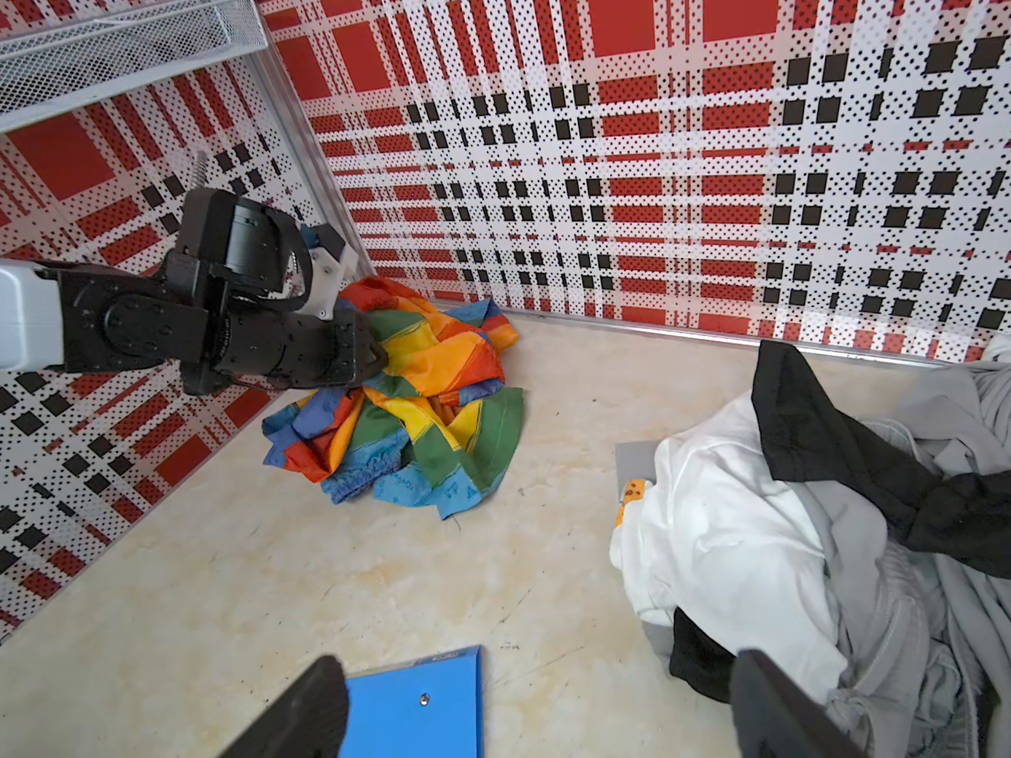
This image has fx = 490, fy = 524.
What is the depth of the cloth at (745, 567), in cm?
36.2
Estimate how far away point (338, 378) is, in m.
0.461
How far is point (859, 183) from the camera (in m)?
0.504
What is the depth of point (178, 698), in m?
0.432
